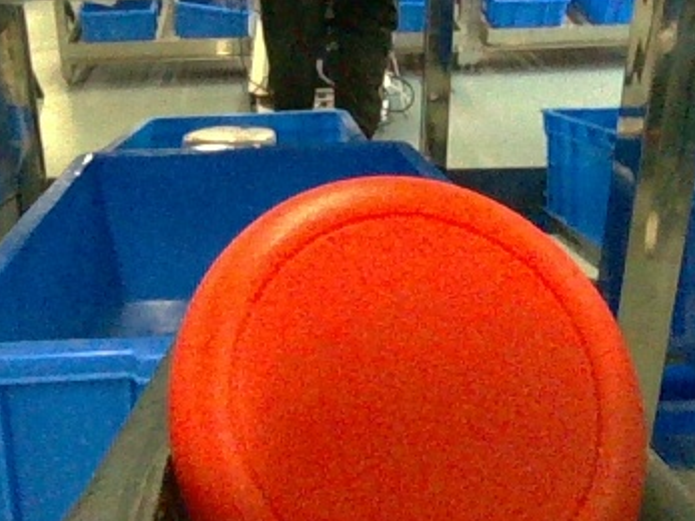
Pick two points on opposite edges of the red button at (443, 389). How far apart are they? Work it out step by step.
True span: about 3.8 cm
Opposite edges: (169, 389), (637, 389)
Apparent span = 637 - 169 = 468 px
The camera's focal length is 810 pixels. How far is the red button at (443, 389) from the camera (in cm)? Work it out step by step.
Distance from the camera = focal length * true span / apparent span = 810 * 3.8 / 468 = 6.6 cm
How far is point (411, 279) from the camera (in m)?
0.07
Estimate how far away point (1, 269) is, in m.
0.54
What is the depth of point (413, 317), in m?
0.06
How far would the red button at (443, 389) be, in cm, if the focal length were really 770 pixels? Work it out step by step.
Distance from the camera = focal length * true span / apparent span = 770 * 3.8 / 468 = 6.3 cm
